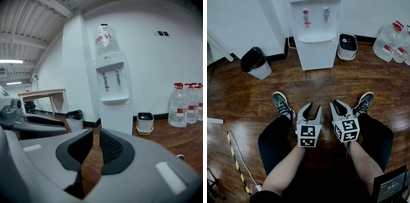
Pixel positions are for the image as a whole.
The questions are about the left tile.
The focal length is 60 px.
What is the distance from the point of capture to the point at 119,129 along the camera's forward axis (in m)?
0.52

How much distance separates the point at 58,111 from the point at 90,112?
1.45 metres

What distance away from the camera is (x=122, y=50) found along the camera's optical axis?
2.276 feet

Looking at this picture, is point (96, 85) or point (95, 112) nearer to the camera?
point (96, 85)

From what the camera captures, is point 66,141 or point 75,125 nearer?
point 66,141

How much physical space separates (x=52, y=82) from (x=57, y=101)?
0.60 meters

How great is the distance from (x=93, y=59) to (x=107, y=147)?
0.60 meters

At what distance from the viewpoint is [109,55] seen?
41.3 cm

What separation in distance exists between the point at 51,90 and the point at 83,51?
0.98m

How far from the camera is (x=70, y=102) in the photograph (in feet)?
3.07

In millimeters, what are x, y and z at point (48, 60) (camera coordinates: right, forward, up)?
(-1928, 1432, 1487)

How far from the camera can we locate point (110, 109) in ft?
1.67

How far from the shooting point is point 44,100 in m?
1.95

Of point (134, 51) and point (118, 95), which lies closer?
point (118, 95)

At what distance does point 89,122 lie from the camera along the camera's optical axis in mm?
844

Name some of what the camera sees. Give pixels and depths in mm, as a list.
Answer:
- dispenser [114, 87]: 492 mm

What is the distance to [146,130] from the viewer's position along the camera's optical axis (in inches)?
19.77

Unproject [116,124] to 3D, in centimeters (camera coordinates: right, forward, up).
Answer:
(13.4, 52.4, -21.2)
